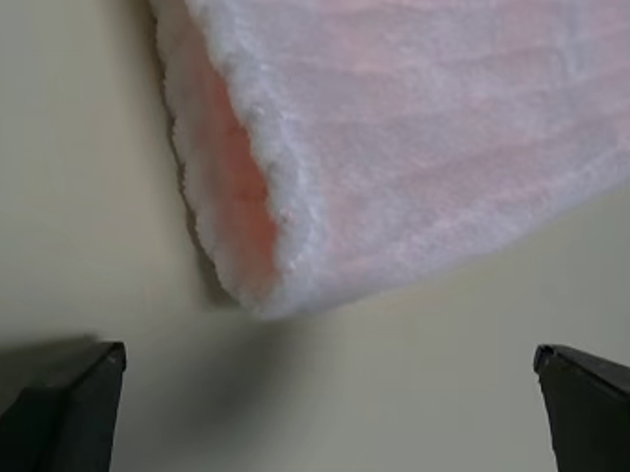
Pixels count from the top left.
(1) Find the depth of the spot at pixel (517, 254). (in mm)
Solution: 239 mm
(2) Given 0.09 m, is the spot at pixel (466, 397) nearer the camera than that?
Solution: no
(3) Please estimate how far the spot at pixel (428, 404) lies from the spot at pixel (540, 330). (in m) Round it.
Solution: 0.06 m
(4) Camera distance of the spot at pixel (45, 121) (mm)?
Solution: 137 mm
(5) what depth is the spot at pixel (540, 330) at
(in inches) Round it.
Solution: 10 in
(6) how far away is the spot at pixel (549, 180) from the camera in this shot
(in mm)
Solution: 212 mm
